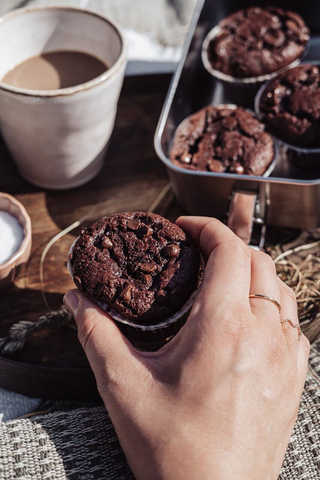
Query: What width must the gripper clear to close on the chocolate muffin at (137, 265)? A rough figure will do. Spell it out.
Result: Three inches
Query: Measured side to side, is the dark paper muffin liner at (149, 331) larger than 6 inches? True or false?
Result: False
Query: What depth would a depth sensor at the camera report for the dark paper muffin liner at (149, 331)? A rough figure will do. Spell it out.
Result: Fourteen inches
